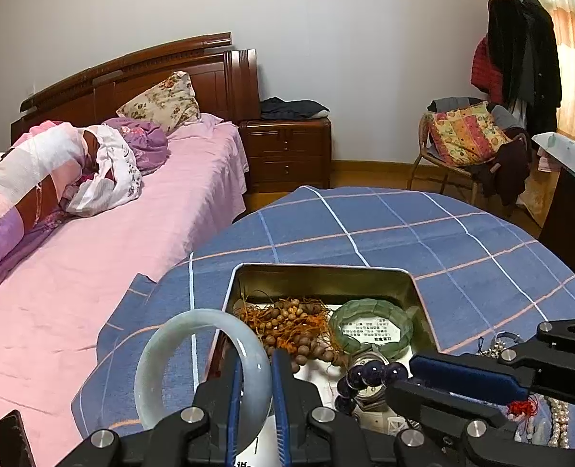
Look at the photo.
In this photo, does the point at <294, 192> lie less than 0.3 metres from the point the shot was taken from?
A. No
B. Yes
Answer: A
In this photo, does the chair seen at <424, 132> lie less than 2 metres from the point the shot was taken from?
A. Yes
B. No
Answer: A
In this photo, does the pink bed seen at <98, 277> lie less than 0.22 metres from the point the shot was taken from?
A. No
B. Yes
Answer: A
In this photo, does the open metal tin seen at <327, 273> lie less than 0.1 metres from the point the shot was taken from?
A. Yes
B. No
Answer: B
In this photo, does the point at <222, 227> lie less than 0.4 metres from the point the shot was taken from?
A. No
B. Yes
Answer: A
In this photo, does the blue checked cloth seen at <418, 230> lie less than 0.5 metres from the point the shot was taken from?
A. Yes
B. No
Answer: A
